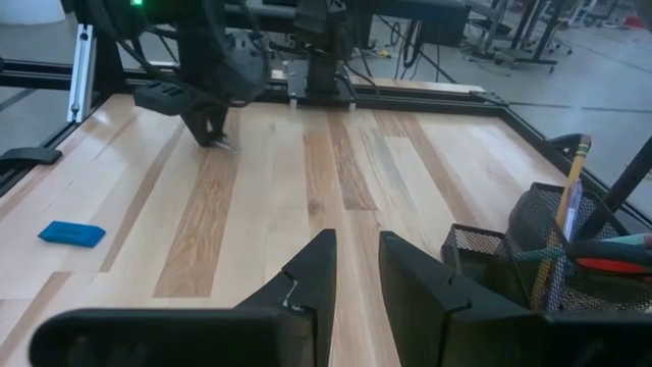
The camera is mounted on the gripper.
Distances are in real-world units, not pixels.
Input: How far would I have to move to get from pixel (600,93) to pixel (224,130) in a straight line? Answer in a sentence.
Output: A string stretched from pixel (600,93) to pixel (224,130) would measure 457.2 centimetres.
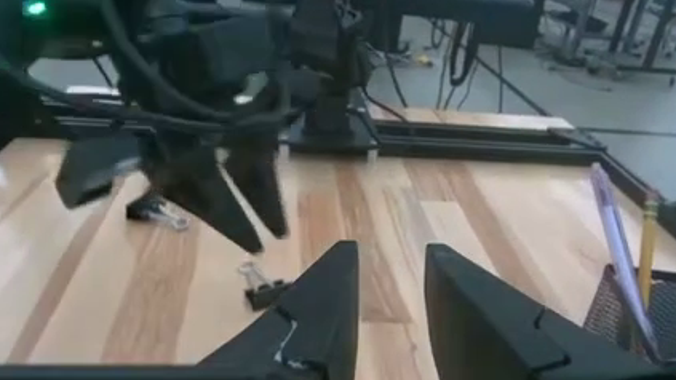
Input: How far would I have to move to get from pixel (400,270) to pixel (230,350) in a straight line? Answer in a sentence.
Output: A string stretched from pixel (400,270) to pixel (230,350) would measure 39.9 centimetres.
